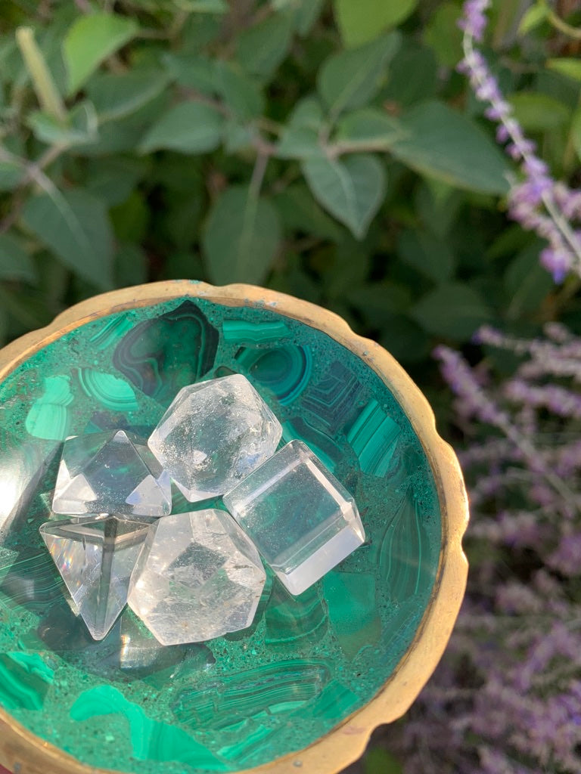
Tell me the width of the dry stick located at (40, 75) in the real world. Give it in cm. Format: JSON -> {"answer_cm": 0.8}
How much jaw opening does the green leaf located at (450, 149) require, in cm? Format: JSON -> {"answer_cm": 3.0}
The dry stick located at (40, 75), length end to end, in cm? Format: JSON -> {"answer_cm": 4.4}
